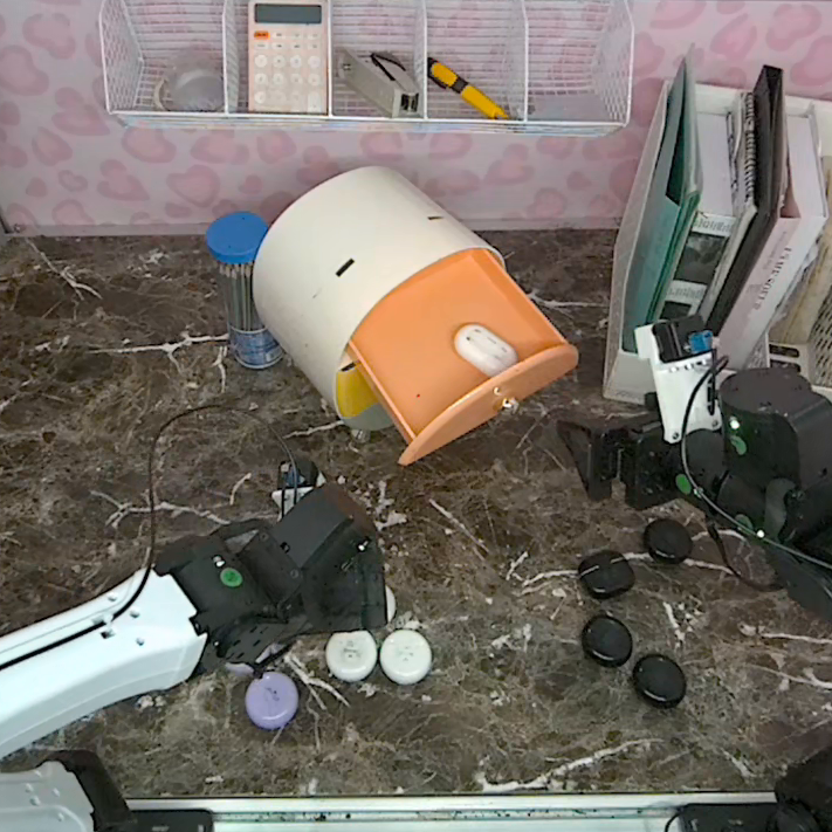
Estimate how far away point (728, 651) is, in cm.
86.2
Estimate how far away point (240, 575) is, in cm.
59.8
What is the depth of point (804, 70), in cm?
108.4
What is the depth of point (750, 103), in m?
0.955
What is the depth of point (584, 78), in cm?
104.6
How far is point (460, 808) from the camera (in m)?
0.780
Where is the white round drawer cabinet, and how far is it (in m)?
(332, 245), 0.931 m
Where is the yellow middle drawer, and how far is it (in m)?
(353, 392), 0.874 m
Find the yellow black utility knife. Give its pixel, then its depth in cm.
(446, 77), 100.3 cm
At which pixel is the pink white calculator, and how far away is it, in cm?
(288, 67), 97.3 cm
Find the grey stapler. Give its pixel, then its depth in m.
(391, 97), 0.912 m
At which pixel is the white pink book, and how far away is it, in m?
(777, 270), 0.923 m
